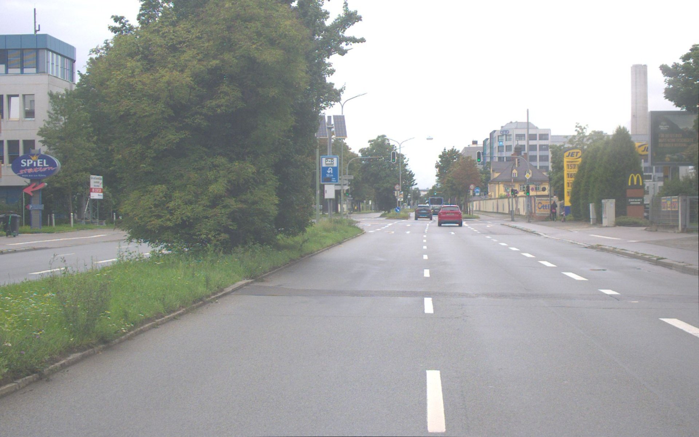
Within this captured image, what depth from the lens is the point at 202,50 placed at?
2639cm

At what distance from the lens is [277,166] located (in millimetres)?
26722

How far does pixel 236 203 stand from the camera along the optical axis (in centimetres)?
2499

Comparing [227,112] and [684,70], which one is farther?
[684,70]

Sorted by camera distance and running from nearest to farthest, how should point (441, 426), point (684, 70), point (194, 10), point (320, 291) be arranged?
point (441, 426)
point (320, 291)
point (194, 10)
point (684, 70)

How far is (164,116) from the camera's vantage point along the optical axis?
1001 inches

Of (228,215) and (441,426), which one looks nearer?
(441,426)

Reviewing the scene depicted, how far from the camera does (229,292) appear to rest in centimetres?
1949

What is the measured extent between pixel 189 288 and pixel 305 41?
32.8 ft

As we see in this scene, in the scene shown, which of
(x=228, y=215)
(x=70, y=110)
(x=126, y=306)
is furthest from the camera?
(x=70, y=110)

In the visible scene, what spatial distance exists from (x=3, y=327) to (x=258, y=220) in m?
17.5

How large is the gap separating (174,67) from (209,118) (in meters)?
2.48

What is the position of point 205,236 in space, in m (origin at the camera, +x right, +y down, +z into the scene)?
(-2.87, 0.44, 25.26)

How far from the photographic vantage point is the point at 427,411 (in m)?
9.31

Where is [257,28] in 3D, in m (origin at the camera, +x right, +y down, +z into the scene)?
(-1.87, -3.85, 26.01)

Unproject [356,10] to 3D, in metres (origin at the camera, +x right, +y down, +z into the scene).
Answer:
(0.25, -5.45, 33.65)

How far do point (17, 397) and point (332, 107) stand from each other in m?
24.0

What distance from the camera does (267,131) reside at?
89.6 ft

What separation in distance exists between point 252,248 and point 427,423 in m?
18.2

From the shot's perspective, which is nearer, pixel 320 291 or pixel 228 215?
pixel 320 291

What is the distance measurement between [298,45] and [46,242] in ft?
112

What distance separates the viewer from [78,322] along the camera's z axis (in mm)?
12121

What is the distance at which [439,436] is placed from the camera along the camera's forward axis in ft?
27.2
